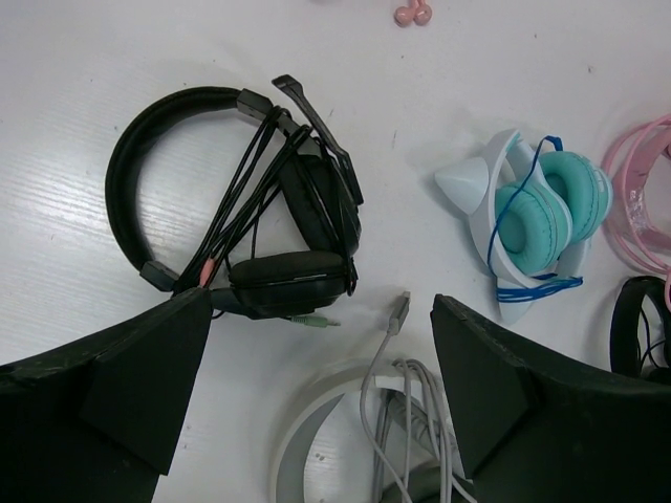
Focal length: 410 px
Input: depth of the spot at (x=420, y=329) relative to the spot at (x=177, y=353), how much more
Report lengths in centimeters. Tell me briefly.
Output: Roughly 27.0 cm.
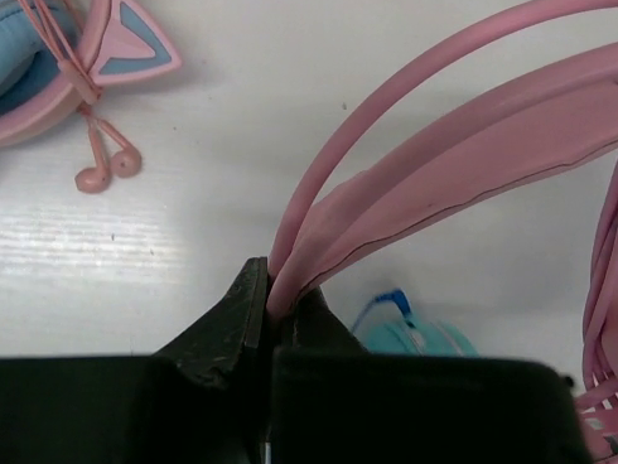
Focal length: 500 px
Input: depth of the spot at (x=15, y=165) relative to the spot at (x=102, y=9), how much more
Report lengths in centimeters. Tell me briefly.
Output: Roughly 4.6 cm.
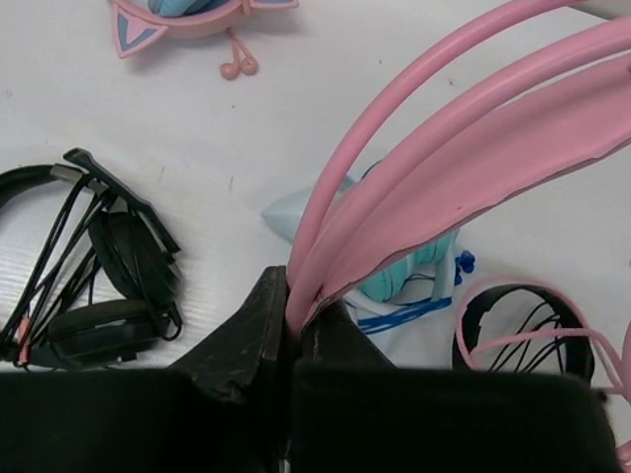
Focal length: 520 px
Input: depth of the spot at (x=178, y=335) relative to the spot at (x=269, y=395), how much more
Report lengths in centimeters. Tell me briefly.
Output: Roughly 37.8 cm.
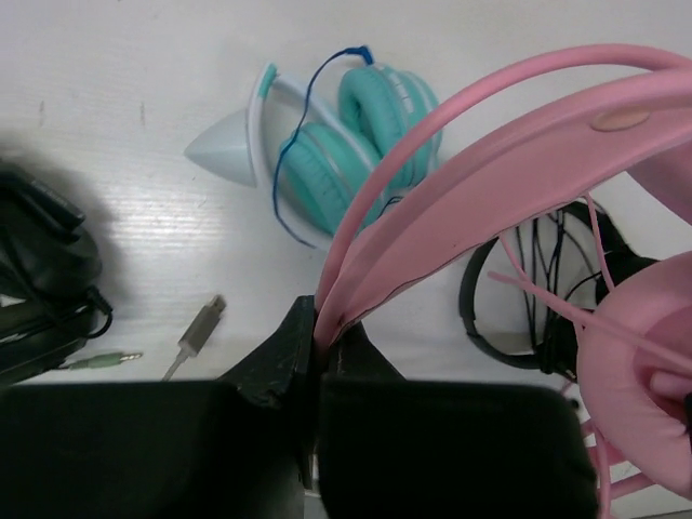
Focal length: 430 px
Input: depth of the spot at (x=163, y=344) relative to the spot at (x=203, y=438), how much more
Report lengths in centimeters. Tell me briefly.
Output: Roughly 28.7 cm.
